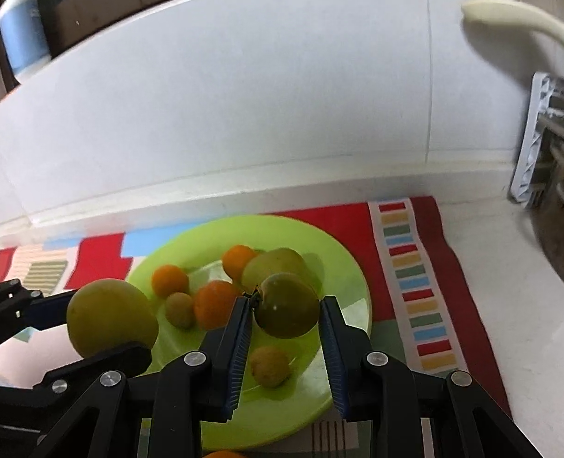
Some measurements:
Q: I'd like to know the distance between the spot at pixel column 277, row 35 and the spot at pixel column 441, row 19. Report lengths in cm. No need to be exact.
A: Approximately 16 centimetres.
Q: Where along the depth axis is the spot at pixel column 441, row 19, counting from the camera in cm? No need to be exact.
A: About 18 centimetres.
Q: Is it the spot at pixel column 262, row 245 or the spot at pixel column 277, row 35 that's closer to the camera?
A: The spot at pixel column 277, row 35 is closest.
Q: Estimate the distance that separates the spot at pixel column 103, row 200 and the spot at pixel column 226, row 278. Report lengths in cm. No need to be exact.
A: Approximately 21 centimetres.
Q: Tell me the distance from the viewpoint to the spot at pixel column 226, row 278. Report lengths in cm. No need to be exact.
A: Estimated at 25 centimetres.
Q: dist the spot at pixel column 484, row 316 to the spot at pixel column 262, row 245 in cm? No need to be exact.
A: Straight line: 21 centimetres.
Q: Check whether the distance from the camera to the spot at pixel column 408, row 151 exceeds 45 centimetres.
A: No.
